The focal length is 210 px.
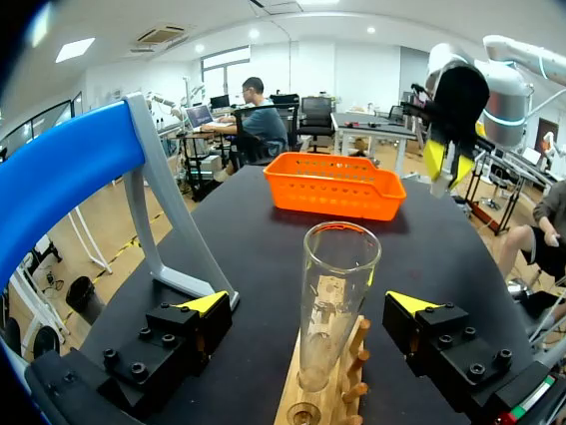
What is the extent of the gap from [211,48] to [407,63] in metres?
4.857

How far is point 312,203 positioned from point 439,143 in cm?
28.9

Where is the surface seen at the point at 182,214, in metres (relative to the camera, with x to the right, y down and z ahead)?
(-0.104, 0.002, 0.201)

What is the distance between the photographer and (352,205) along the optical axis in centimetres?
40.5

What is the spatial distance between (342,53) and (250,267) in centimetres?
530.9

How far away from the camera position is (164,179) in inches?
7.10

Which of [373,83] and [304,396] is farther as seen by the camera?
[373,83]

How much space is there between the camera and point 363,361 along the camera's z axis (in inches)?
5.21

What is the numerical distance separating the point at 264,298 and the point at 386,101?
528.0 centimetres

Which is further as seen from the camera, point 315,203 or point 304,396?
point 315,203

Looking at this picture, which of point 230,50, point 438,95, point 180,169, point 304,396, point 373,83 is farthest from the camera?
point 230,50

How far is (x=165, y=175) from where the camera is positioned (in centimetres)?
18.1

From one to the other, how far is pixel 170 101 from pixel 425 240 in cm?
280.9

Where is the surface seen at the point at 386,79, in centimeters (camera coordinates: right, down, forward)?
(231.8, -316.4, 379.7)

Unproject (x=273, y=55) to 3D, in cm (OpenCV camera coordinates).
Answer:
(-37.3, -397.5, 428.9)

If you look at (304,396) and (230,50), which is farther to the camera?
(230,50)

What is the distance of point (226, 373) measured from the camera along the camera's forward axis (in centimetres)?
18.1

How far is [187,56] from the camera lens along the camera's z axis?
4116mm

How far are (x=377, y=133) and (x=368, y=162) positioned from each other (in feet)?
4.047

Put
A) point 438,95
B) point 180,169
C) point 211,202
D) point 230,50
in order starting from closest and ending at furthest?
point 438,95 → point 211,202 → point 180,169 → point 230,50

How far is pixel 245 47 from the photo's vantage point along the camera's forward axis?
4.351 metres

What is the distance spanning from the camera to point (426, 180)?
2105 millimetres

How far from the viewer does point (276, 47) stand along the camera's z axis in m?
4.157
